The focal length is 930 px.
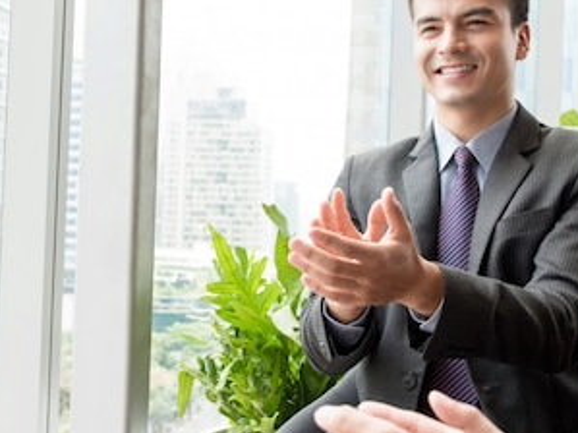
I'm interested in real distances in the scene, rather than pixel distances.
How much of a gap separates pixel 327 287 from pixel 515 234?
477 millimetres

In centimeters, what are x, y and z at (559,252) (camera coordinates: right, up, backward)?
(55, -7, -196)

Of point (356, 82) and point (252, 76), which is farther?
point (356, 82)

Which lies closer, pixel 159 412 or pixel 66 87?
pixel 66 87

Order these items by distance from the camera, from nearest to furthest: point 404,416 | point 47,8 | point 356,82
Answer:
point 404,416, point 47,8, point 356,82

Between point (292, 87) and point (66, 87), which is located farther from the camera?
point (292, 87)

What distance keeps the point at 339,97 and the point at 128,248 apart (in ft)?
4.43

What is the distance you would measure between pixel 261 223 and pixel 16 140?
104 centimetres

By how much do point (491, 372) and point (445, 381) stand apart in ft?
0.42

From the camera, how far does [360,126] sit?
328cm

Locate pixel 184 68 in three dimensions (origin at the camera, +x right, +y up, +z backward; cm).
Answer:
(-29, 40, -253)

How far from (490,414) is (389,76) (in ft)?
5.71

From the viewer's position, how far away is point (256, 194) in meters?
2.80

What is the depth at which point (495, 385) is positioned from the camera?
6.24ft

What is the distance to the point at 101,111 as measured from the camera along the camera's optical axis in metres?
1.97

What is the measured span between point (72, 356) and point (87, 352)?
0.04 meters

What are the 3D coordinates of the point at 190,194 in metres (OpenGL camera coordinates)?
(-0.27, 0.06, -2.57)

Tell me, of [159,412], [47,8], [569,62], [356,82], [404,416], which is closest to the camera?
[404,416]

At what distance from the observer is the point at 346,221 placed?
6.18 feet

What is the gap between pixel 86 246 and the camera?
1983mm

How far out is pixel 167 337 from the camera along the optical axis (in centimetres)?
244

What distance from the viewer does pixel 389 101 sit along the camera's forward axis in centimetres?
340

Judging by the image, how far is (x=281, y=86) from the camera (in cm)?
284
